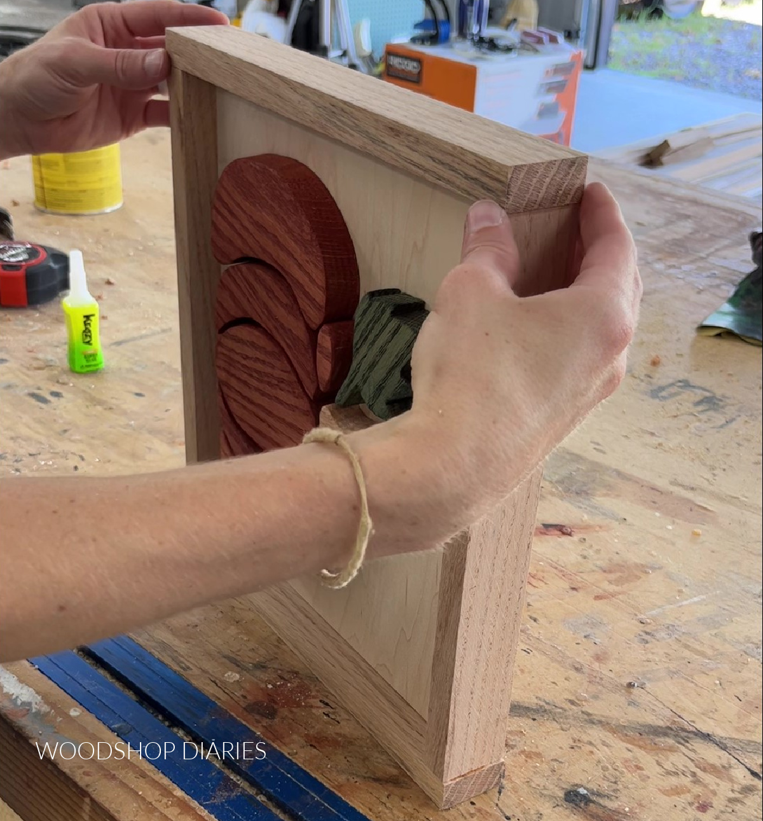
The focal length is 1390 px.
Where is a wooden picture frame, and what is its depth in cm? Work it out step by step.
Position in the image: (402, 240)
Endpoints: (322, 62), (454, 803)
Apparent span = sqrt((454 - 322)**2 + (803 - 62)**2) = 753 px
Actual span ~ 37.9 cm
Depth = focal length * actual span / apparent span = 1390 * 37.9 / 753 = 70.0 cm
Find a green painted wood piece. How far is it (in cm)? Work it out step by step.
Position in the image: (383, 352)
Endpoints: (373, 413), (395, 288)
Apparent span = sqrt((395 - 373)**2 + (413 - 288)**2) = 127 px
Actual span ~ 6.2 cm
Depth = focal length * actual span / apparent span = 1390 * 6.2 / 127 = 67.9 cm
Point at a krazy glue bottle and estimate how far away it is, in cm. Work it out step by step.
Position in the image: (82, 319)
Endpoints: (74, 250), (87, 372)
Apparent span = sqrt((87 - 74)**2 + (372 - 250)**2) = 123 px
Actual span ~ 8.8 cm
Depth = focal length * actual span / apparent span = 1390 * 8.8 / 123 = 99.4 cm
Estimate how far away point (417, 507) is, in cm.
57.5
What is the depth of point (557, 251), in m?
0.644
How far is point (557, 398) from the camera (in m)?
0.589
